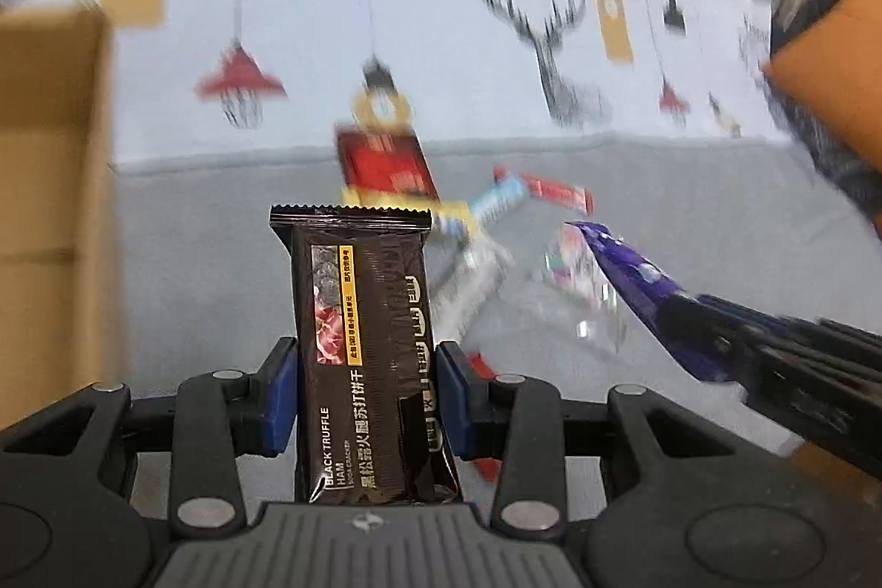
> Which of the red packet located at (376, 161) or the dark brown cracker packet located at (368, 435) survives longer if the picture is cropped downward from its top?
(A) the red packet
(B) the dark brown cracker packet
(B) the dark brown cracker packet
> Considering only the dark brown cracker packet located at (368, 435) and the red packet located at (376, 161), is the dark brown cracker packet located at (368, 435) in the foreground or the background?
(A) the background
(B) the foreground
(B) the foreground
